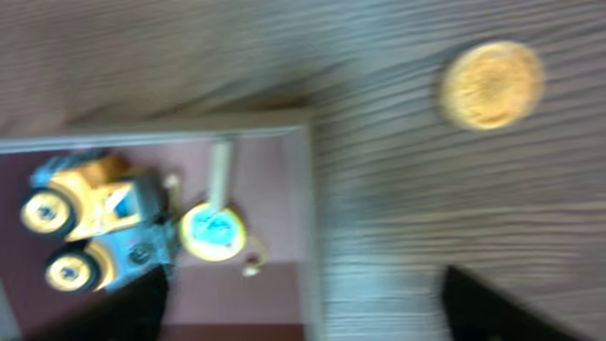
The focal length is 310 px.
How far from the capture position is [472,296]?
7.5 cm

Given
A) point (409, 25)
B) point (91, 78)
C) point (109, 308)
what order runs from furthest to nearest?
point (91, 78) → point (409, 25) → point (109, 308)

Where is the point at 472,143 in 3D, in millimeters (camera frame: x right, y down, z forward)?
(122, -18, 215)

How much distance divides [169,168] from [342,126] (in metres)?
0.136

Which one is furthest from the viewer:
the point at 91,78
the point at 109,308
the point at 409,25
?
the point at 91,78

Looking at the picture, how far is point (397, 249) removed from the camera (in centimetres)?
24.4

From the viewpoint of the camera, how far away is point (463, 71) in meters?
0.181

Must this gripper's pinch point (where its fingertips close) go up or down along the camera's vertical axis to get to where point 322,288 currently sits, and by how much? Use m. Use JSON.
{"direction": "down", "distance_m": 0.066}

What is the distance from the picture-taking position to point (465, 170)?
0.221 meters

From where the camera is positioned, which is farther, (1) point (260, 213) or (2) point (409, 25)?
(1) point (260, 213)

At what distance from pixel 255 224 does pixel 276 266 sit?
0.042m

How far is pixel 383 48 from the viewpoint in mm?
203

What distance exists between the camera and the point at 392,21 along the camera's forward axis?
19.7cm

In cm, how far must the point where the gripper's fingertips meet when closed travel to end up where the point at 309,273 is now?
16.9

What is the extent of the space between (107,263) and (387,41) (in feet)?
0.778

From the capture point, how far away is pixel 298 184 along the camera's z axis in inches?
9.24

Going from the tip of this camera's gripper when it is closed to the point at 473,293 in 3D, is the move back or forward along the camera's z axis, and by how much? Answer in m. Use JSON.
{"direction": "back", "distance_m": 0.020}

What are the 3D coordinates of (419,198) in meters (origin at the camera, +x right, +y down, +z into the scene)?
(0.090, 0.022, 0.230)

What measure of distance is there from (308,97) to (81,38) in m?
0.167

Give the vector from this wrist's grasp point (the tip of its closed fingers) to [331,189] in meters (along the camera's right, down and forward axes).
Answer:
(0.024, -0.019, 0.139)

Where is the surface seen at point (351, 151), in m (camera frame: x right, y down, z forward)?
(0.037, -0.013, 0.224)

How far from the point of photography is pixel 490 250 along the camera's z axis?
0.238 m

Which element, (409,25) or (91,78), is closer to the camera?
(409,25)

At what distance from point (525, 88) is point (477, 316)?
16.4cm

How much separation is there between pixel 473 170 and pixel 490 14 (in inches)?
4.06

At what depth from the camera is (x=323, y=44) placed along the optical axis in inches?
8.07

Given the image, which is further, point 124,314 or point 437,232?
point 437,232
